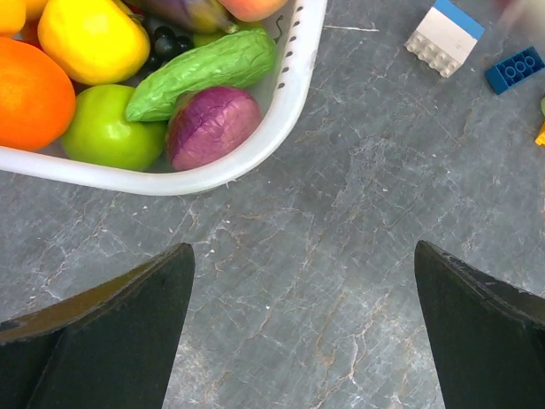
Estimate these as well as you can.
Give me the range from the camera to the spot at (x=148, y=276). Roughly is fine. Roughly 0.11 metres.
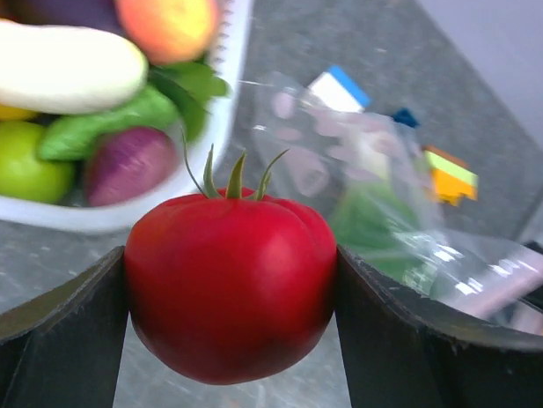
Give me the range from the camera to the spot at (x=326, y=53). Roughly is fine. Roughly 0.53 metres.
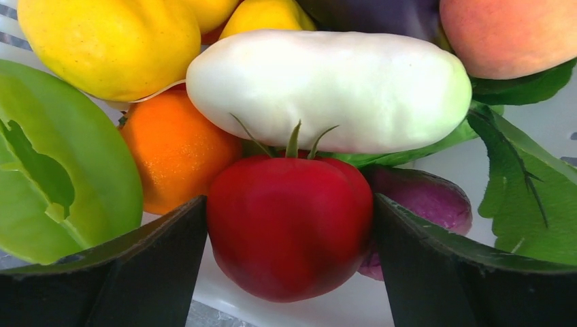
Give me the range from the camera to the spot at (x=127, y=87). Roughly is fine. Roughly 0.13 metres.
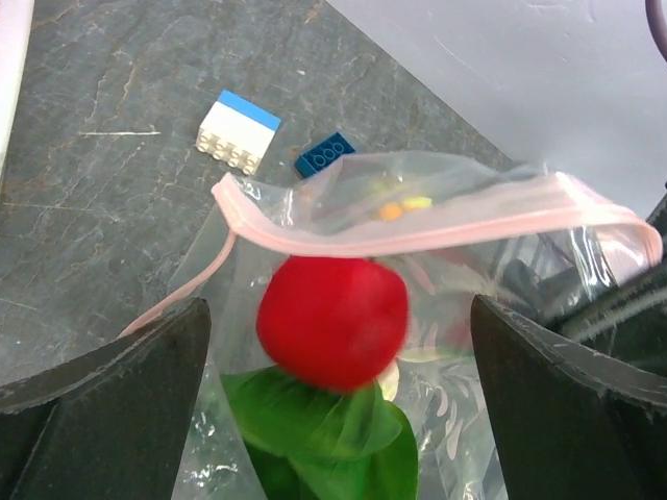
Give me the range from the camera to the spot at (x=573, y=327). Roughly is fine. Roughly 0.11 metres.
